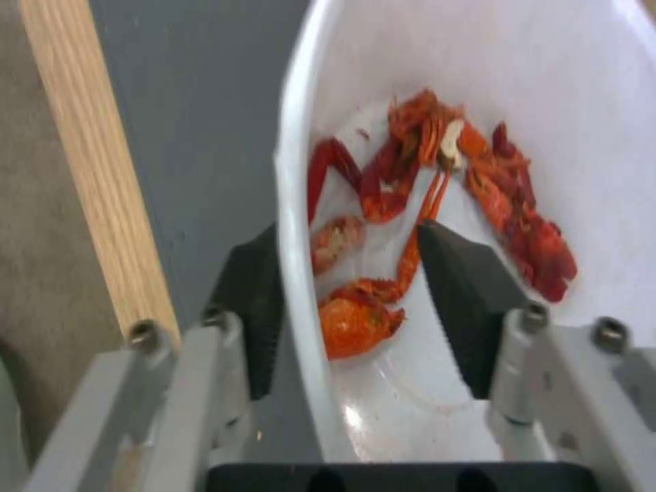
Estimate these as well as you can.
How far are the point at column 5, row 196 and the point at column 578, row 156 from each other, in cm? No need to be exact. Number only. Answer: 113
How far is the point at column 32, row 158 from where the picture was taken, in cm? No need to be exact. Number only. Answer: 84
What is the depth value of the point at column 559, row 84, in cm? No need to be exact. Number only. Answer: 19
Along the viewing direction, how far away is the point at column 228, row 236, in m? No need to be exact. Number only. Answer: 0.18
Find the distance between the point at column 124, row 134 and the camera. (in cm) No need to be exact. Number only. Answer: 17
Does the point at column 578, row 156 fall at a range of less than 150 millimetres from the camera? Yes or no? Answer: no
